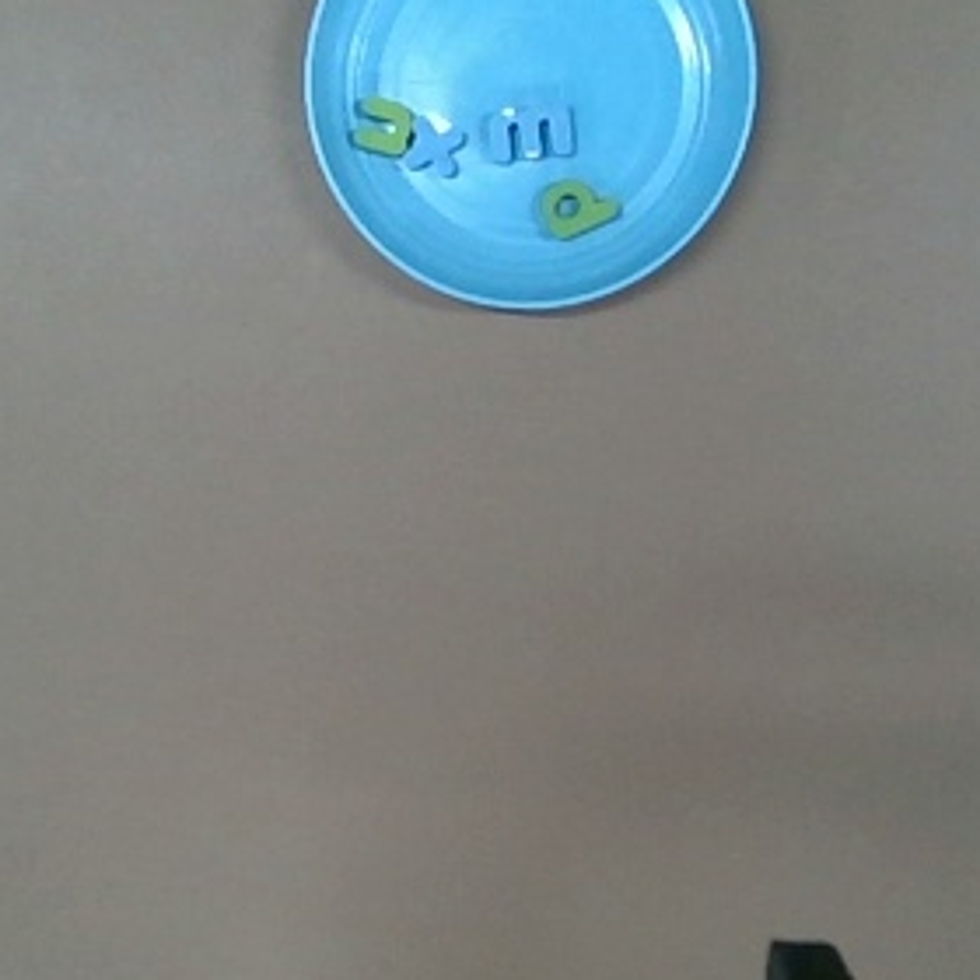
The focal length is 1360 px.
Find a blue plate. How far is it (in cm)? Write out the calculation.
Location: (533, 43)
Edges: (306, 78), (754, 78)
Size in the image = 754 - 306 = 448 px
True size ≈ 19.9 cm
Depth = focal length · true size / size in the image = 1360 · 19.9 / 448 = 60.4 cm
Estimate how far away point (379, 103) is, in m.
0.618
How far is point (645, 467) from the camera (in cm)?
64.6
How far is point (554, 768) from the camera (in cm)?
66.7
